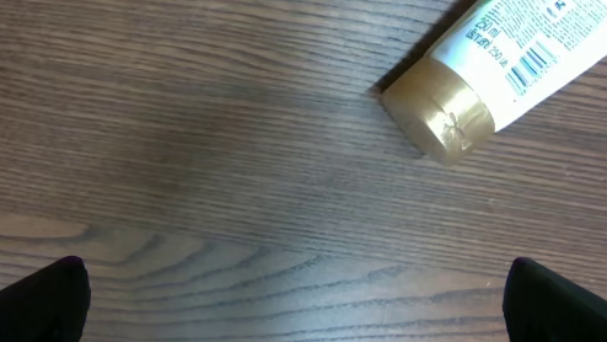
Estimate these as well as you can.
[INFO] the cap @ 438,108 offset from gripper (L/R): right 6.3 cm
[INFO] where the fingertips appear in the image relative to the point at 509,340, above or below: above
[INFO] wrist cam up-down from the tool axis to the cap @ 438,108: up 1.0 cm
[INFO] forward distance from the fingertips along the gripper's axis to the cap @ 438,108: 8.6 cm
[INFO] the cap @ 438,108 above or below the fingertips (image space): above
